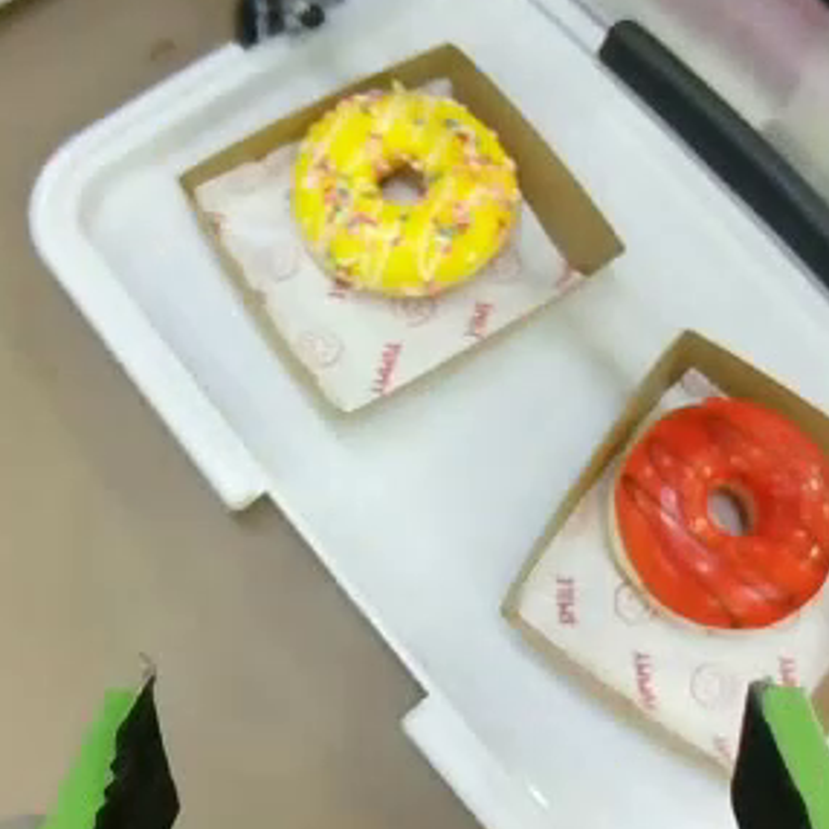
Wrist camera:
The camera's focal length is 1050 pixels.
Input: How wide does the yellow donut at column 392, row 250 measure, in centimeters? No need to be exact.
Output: 9 centimeters
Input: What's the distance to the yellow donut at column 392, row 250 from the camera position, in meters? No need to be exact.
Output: 0.42 meters
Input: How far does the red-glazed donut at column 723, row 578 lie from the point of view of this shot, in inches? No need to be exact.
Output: 15 inches
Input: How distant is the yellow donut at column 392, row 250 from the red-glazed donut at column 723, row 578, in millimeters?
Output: 181 millimeters
